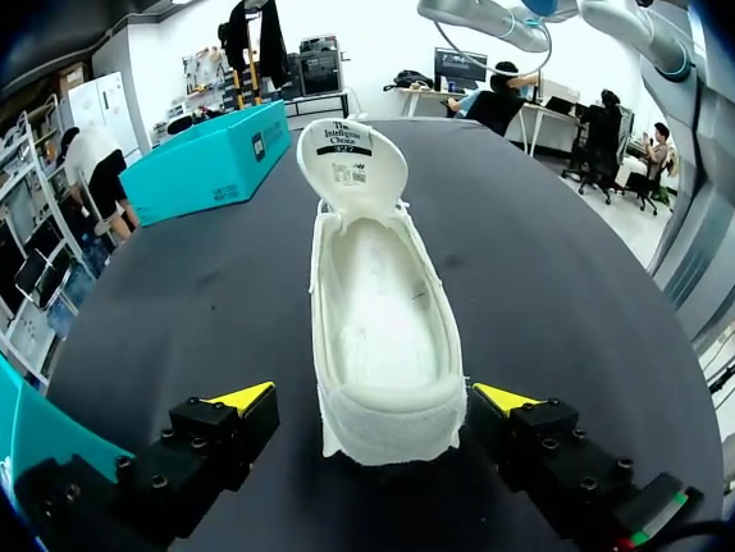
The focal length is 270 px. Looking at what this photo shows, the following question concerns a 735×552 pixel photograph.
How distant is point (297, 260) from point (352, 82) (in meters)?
2.987

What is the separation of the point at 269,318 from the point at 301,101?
260.6 centimetres

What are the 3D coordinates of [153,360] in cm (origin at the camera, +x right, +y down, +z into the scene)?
(-23.2, 8.8, 21.3)

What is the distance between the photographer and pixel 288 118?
8.875ft

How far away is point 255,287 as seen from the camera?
0.282m

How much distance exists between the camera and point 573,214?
36.9 cm

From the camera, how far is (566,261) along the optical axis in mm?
284

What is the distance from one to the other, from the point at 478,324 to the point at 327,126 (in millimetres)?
203

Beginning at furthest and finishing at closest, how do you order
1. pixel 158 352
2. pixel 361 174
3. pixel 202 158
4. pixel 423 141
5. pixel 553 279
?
pixel 423 141
pixel 202 158
pixel 553 279
pixel 158 352
pixel 361 174

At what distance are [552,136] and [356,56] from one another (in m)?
2.712

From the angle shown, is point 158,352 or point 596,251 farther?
point 596,251

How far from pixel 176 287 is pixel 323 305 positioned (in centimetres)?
27.2

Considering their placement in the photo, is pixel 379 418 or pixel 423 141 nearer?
pixel 379 418

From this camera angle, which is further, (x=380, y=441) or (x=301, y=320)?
(x=301, y=320)

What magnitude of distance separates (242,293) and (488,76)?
3287 mm

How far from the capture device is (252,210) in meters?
0.413

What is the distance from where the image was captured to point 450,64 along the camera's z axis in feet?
7.093

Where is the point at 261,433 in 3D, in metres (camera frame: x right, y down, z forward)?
(-0.039, 0.057, 0.082)

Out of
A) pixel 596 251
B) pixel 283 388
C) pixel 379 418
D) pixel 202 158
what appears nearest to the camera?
pixel 379 418

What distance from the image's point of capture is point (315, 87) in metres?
2.139

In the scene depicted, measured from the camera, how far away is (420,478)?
0.142 m

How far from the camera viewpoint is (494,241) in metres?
0.316

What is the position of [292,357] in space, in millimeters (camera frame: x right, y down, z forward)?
(-64, 69, 217)
